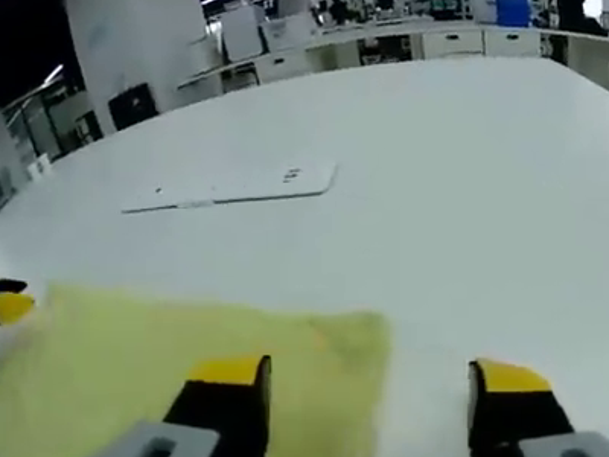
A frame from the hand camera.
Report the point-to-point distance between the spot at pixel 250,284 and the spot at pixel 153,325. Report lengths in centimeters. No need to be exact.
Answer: 8
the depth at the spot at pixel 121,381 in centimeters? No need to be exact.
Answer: 16
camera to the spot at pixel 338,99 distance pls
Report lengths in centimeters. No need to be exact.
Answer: 52
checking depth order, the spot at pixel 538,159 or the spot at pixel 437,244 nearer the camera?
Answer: spot at pixel 437,244
